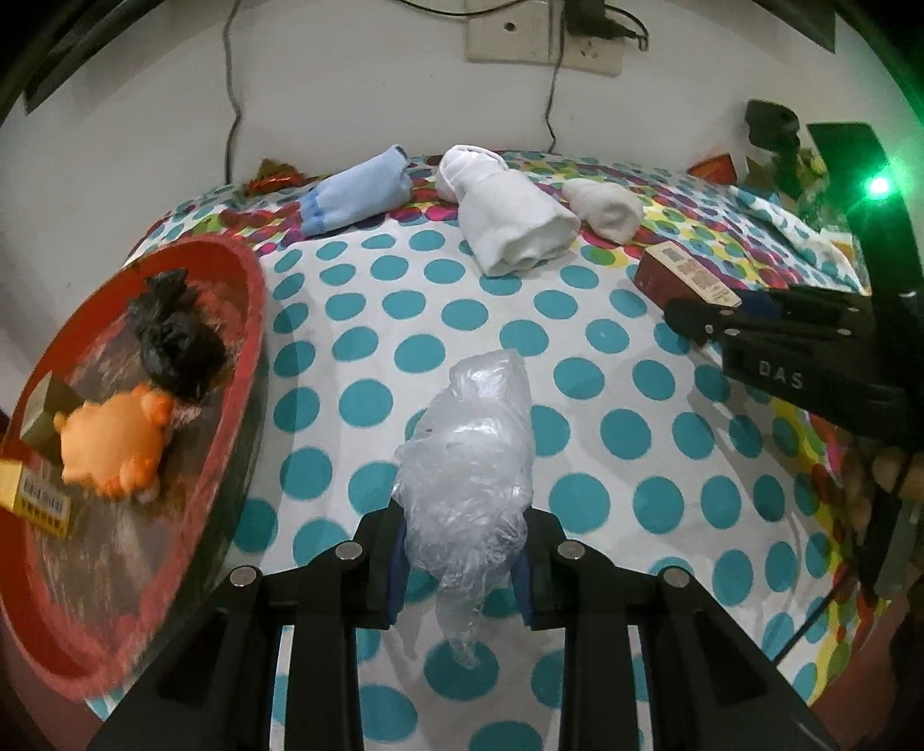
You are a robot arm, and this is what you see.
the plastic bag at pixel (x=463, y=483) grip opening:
1.3 inches
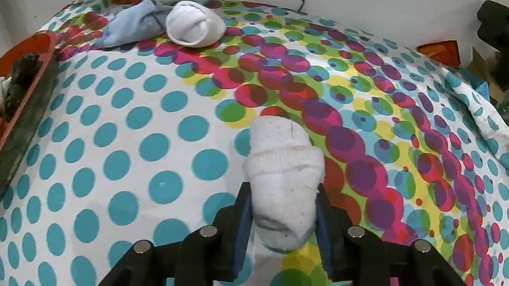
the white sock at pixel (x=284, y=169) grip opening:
1.3 inches
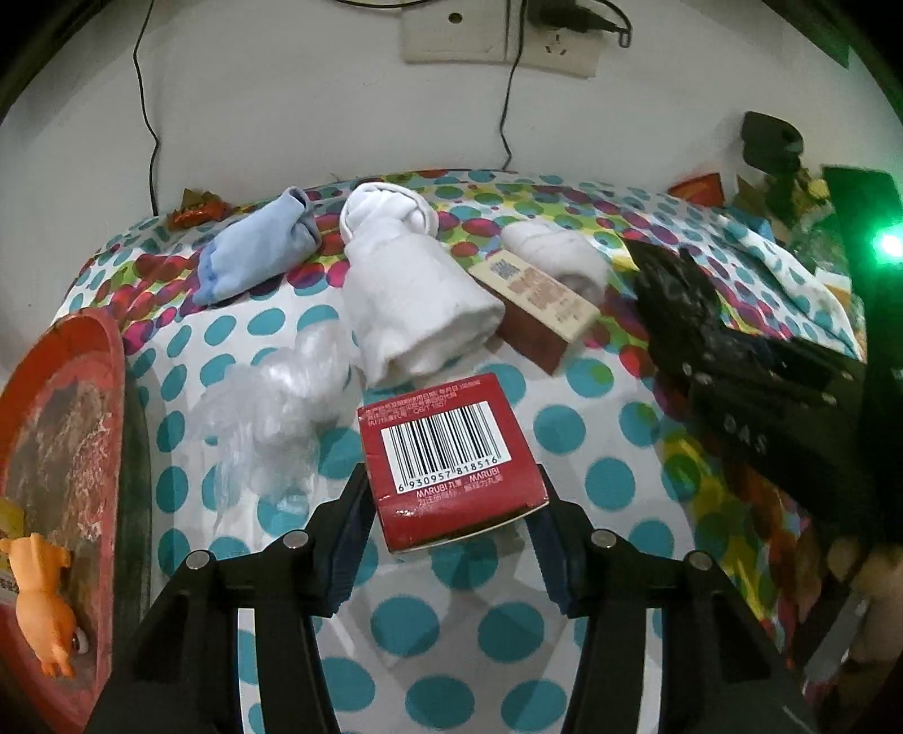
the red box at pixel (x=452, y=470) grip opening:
1.7 inches
